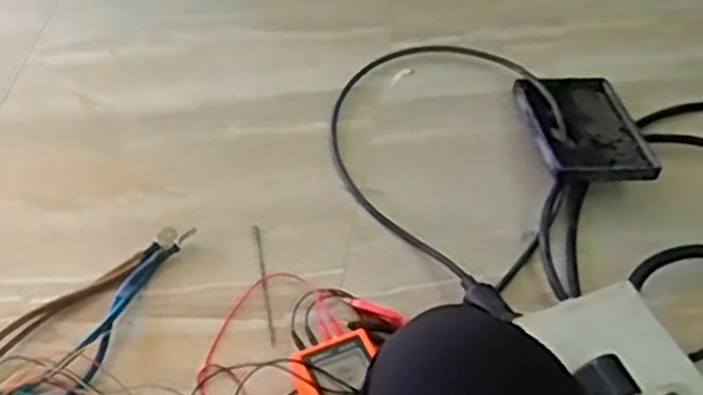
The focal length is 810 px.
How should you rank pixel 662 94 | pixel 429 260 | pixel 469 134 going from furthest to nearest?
pixel 662 94 → pixel 469 134 → pixel 429 260

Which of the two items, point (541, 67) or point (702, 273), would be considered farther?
point (541, 67)

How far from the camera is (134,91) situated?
1.324 meters

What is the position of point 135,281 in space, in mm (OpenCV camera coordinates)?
(-303, 117, 1101)

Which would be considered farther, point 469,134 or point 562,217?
point 469,134

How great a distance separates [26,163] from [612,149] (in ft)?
2.978

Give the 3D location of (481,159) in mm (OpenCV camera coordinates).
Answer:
(208, -58, 1376)

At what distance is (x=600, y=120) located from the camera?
139.3 centimetres

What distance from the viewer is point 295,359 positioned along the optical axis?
3.295 ft

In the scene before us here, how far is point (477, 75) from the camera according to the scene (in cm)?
145.6

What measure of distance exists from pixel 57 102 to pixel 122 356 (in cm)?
49.7

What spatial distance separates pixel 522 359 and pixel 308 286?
62.9 centimetres

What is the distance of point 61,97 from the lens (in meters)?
1.326

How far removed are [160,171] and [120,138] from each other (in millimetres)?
85

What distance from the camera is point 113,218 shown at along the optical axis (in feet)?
3.935

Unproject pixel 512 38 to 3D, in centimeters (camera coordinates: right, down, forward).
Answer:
(29.7, -29.4, 161.2)

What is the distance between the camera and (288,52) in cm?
147.6

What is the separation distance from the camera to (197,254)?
117.3 centimetres

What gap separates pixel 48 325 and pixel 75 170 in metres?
0.262

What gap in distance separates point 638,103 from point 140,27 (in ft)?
3.039

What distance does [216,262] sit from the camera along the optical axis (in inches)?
45.99

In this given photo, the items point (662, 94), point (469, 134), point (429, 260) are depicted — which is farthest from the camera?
point (662, 94)

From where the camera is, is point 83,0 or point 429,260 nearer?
point 429,260
